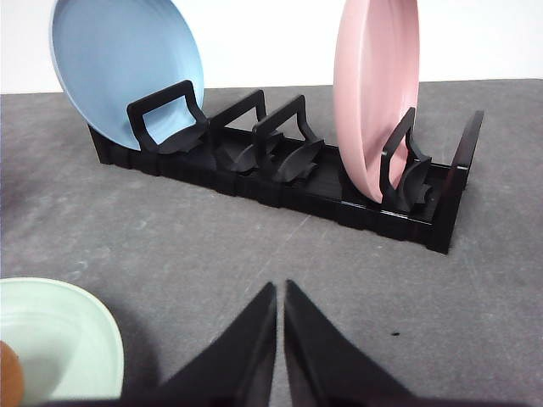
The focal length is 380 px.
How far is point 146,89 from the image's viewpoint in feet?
1.548

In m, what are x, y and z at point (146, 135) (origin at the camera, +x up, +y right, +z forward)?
(0.076, -0.149, 0.432)

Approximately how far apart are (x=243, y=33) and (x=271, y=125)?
1.194ft

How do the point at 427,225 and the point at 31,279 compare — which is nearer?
the point at 31,279

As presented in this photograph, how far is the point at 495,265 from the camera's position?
294 millimetres

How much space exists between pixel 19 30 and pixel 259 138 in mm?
600

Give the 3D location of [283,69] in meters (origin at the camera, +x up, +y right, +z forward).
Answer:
(0.238, 0.009, 0.689)

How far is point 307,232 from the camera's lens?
339 mm

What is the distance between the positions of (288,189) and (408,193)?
0.357ft

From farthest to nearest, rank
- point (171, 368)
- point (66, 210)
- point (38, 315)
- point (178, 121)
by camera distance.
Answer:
point (178, 121) → point (66, 210) → point (38, 315) → point (171, 368)

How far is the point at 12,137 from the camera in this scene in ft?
1.815

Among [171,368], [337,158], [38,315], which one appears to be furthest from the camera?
[337,158]

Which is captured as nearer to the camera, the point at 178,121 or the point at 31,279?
the point at 31,279

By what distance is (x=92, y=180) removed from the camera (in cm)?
43.7

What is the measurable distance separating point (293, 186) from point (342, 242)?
3.57 inches

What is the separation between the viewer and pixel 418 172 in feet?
1.236

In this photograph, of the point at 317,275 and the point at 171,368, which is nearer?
the point at 171,368

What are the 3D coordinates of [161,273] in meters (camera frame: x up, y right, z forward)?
(-0.056, -0.093, 0.304)

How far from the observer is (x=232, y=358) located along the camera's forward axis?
79mm

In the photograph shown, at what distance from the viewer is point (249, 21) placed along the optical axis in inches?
25.57

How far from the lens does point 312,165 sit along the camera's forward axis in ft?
1.380

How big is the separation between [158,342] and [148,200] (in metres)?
0.181

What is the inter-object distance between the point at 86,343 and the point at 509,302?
0.919 ft
